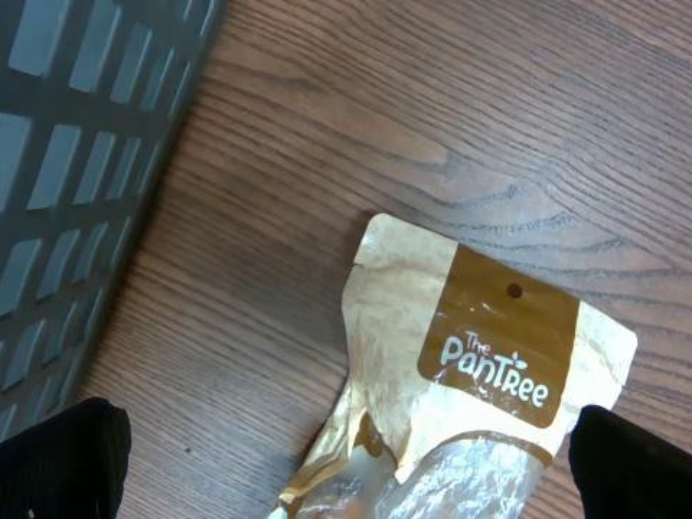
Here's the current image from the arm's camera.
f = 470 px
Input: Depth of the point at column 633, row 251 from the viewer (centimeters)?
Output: 24.2
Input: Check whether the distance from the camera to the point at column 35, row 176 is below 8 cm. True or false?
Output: false
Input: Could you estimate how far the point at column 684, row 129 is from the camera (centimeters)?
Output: 23.2
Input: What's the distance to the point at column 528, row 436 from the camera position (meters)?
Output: 0.212
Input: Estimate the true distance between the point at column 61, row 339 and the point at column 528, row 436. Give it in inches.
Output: 8.2
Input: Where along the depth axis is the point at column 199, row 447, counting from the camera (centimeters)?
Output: 27.4
